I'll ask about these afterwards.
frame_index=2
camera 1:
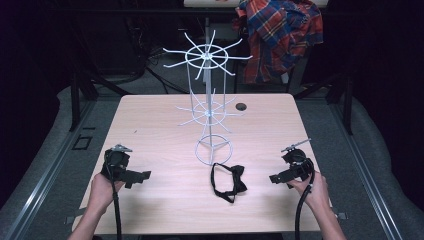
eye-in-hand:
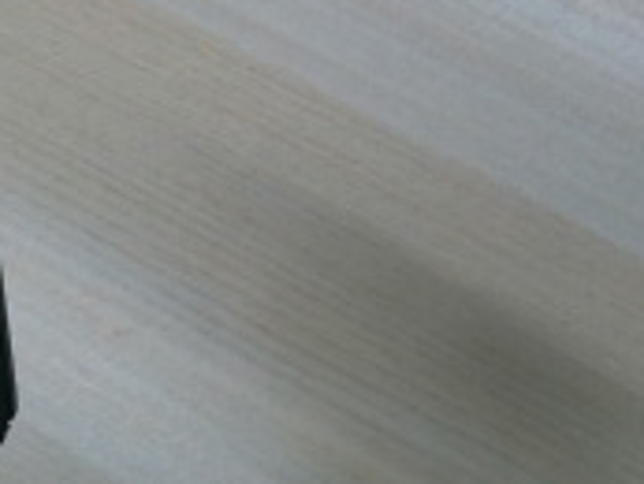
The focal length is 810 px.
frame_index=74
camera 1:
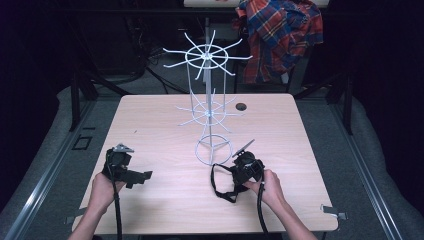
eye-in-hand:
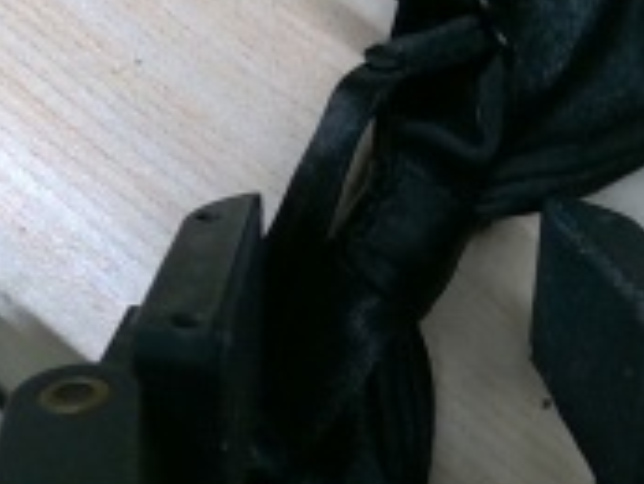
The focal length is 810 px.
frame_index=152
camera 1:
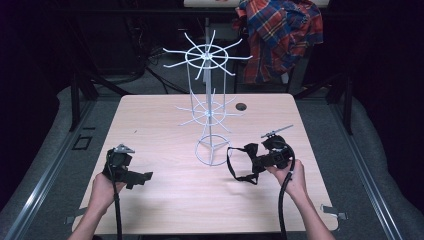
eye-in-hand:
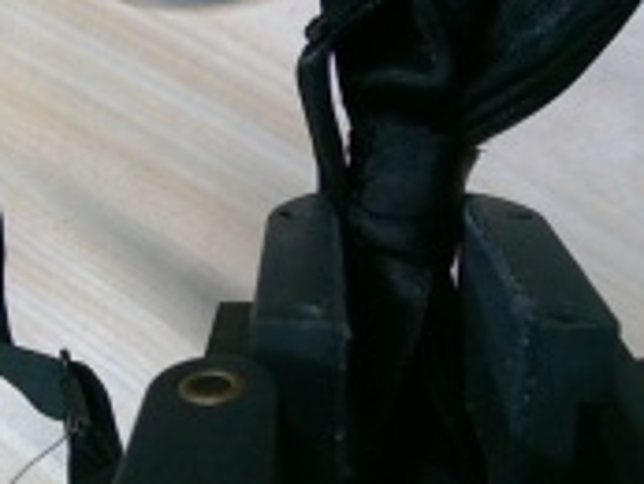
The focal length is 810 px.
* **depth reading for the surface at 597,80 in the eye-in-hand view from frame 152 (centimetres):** 19
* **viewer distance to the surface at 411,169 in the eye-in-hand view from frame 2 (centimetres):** 15
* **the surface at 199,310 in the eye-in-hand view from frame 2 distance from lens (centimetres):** 15
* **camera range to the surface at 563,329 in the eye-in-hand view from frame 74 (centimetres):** 9
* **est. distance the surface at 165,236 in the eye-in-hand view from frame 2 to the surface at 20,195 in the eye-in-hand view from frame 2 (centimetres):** 3
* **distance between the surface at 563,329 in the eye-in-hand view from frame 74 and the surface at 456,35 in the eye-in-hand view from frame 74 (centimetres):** 3
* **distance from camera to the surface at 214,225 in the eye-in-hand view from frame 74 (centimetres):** 9
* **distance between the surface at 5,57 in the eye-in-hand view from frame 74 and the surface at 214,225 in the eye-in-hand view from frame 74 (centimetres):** 6
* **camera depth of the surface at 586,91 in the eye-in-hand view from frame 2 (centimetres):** 15
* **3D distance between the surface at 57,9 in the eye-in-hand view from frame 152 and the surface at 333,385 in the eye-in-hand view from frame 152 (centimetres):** 19
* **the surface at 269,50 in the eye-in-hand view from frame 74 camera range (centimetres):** 12
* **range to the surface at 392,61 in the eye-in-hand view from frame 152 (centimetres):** 9
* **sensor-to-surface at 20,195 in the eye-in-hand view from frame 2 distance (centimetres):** 16
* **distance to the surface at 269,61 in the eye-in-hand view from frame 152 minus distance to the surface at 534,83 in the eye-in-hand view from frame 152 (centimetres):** 12
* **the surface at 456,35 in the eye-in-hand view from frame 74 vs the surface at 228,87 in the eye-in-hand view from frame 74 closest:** surface at 456,35 in the eye-in-hand view from frame 74
